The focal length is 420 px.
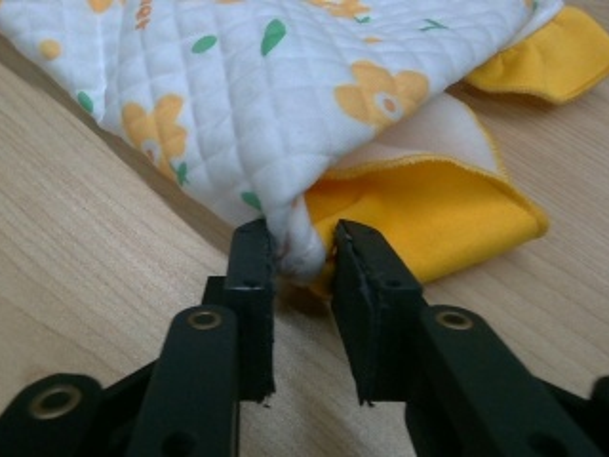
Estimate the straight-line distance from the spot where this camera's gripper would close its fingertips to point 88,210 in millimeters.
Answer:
66

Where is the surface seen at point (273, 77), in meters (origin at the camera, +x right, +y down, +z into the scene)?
(-0.007, -0.034, 0.092)

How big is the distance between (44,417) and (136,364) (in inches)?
2.11

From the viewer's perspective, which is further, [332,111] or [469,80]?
[469,80]

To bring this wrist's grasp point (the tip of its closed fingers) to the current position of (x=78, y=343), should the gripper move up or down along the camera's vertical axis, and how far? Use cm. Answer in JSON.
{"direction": "down", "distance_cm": 2.3}

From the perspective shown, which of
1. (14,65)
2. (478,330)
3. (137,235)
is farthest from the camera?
(14,65)

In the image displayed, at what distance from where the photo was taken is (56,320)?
103 mm

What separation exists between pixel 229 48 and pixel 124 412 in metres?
0.082

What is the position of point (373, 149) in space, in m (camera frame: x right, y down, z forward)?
(0.017, -0.019, 0.103)

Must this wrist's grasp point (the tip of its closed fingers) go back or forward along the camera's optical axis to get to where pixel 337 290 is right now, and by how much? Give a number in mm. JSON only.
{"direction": "back", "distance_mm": 19}

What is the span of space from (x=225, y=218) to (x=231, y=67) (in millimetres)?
38

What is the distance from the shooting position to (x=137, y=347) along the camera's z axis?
0.103m

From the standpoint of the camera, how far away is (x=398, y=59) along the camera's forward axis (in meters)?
0.106

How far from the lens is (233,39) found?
100 mm

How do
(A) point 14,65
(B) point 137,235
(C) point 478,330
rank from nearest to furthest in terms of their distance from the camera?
(C) point 478,330 < (B) point 137,235 < (A) point 14,65

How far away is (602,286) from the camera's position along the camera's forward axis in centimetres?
13.4

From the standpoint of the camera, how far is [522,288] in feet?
0.424

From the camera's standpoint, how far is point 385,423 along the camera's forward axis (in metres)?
0.104

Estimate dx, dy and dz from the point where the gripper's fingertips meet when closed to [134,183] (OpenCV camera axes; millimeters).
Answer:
(-53, -21, 14)

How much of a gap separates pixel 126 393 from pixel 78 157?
97mm

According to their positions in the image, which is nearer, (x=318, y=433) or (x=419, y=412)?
(x=419, y=412)

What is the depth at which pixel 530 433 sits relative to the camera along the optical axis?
4.9 centimetres

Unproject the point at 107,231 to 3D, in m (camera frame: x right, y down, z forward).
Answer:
(-0.058, 0.001, 0.117)

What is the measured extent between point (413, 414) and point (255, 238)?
0.044 metres

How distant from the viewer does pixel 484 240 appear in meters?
0.102
